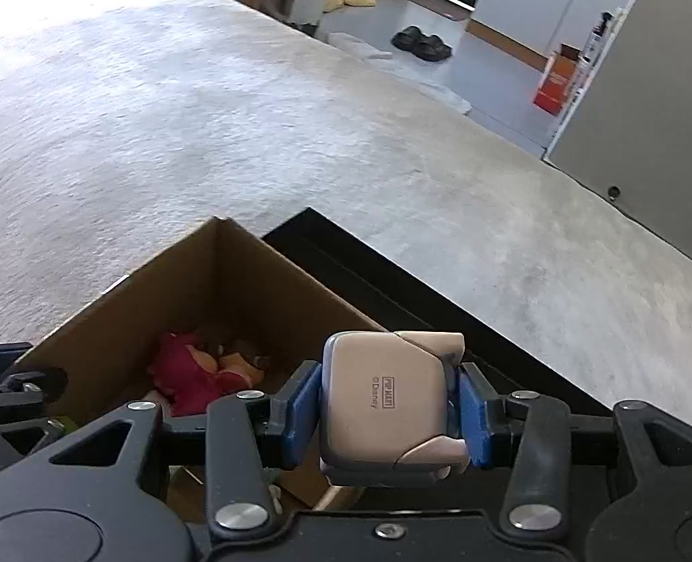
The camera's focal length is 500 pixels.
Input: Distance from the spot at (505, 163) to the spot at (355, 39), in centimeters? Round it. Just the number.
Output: 145
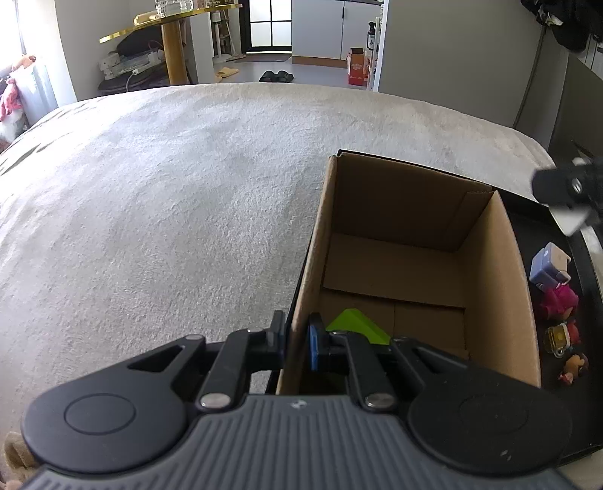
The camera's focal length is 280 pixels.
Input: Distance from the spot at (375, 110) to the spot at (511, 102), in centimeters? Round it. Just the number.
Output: 128
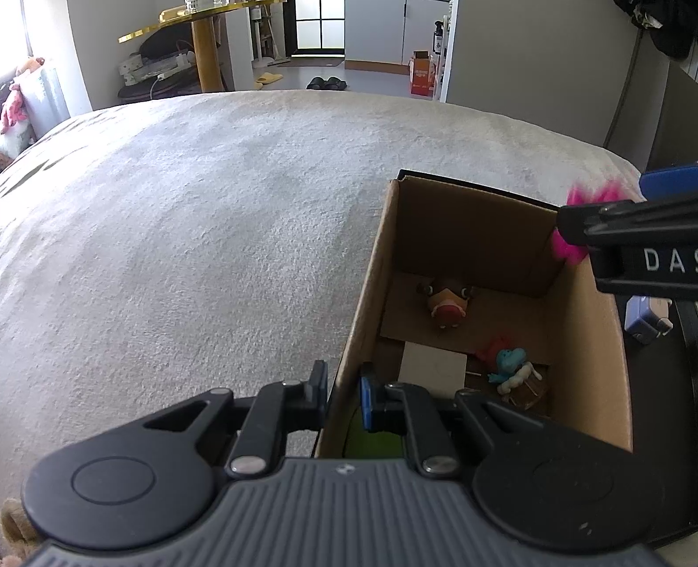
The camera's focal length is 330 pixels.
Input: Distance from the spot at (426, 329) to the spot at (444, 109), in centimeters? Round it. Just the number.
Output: 52
